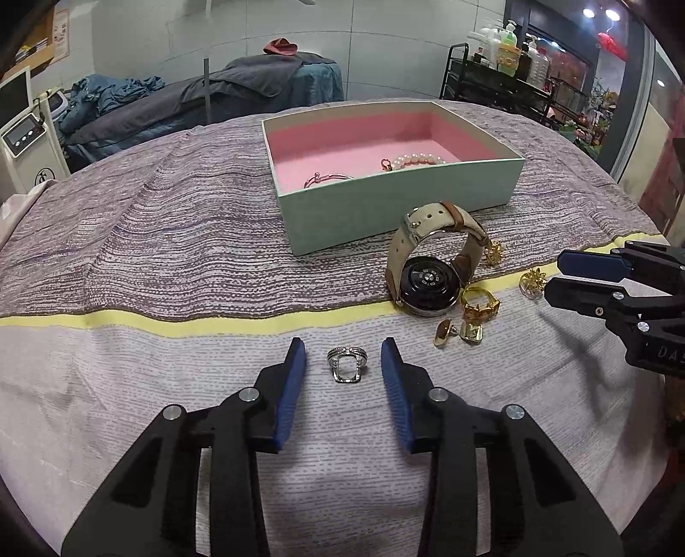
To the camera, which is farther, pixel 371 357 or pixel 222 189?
pixel 222 189

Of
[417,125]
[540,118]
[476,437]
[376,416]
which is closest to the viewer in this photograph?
[476,437]

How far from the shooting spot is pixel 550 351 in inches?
4.50

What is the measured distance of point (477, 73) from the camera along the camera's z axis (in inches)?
23.18

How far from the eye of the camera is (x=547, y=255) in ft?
0.540

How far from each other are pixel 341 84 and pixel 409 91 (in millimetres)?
403

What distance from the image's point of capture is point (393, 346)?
0.111 m

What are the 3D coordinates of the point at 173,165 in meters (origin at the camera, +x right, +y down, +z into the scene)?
(-0.207, -0.137, 0.254)

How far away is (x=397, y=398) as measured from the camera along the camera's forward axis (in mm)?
85

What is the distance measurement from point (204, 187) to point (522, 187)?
328 mm

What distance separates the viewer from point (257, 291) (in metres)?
0.150

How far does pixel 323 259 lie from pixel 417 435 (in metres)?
0.124

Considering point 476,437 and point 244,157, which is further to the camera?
point 244,157

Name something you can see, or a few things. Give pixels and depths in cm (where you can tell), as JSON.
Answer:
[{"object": "pearl bracelet", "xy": [417, 160]}, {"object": "thin bangle", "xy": [319, 179]}, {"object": "watch", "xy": [432, 274], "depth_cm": 14.9}, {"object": "gold flower brooch", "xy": [532, 282], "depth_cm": 14.2}, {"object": "gold ring", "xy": [479, 302]}, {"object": "silver ring", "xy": [346, 368]}]

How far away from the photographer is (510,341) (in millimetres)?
124

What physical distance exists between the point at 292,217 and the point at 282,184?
94mm

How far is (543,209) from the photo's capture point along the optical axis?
200mm

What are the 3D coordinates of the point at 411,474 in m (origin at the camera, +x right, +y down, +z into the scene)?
(0.028, 0.080, 0.081)
